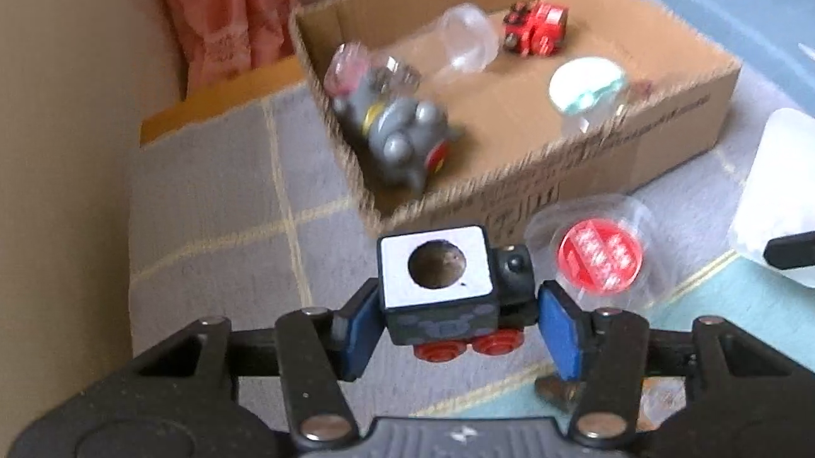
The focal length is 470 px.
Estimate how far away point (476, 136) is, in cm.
31.9
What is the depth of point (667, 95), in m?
0.240
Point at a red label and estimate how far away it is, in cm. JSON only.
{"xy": [600, 256], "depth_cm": 22.7}
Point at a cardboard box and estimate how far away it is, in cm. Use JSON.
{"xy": [512, 166], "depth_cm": 21.7}
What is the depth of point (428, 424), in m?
0.061
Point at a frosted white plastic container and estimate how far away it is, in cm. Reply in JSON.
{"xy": [803, 185], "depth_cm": 17.4}
